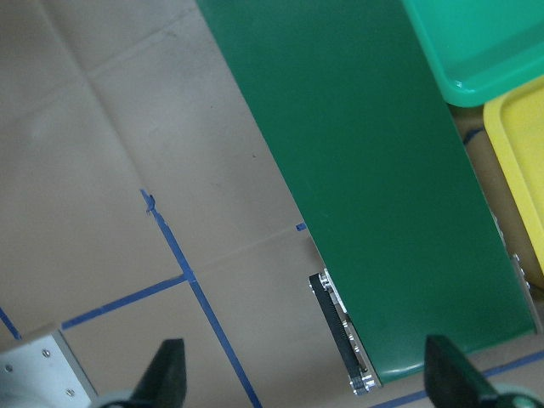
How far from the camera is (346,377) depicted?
1.494ft

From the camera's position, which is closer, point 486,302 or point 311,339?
point 486,302

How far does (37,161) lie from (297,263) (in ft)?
1.04

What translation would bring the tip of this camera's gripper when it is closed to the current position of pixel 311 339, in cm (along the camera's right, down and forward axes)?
(2.9, 9.9, 29.2)

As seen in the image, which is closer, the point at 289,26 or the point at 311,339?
the point at 289,26

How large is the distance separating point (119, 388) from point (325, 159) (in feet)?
1.30

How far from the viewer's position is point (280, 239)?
17.02 inches

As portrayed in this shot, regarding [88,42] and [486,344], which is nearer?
[486,344]

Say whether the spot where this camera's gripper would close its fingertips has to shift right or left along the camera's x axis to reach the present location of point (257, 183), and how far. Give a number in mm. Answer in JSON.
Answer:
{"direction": "left", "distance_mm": 32}

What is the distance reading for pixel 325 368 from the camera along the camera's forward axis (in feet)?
1.50

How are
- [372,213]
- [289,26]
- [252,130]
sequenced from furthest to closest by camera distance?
[252,130] → [372,213] → [289,26]

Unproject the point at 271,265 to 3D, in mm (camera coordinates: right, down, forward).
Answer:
(-6, 72, 439)

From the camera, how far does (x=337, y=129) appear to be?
329mm

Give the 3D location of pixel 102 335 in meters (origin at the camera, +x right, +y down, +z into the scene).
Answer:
(-0.215, 0.165, 0.483)

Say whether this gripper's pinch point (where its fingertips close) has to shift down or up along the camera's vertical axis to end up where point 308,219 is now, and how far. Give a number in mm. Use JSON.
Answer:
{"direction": "up", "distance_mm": 44}

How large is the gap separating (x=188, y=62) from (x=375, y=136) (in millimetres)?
211

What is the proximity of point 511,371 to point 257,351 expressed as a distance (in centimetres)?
28.3

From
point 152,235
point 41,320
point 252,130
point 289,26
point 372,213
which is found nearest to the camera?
point 289,26

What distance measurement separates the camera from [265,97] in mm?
330

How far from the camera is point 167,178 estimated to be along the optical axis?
0.43 metres

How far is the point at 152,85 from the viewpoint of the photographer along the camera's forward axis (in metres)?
0.42

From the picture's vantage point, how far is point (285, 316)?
0.45 m

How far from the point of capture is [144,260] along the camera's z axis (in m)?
0.46

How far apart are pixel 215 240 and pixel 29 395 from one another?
1.110 feet

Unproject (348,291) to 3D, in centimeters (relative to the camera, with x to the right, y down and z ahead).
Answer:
(6.5, 8.1, 35.4)

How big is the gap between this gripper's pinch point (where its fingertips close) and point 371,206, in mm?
199

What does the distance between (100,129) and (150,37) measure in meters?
0.11
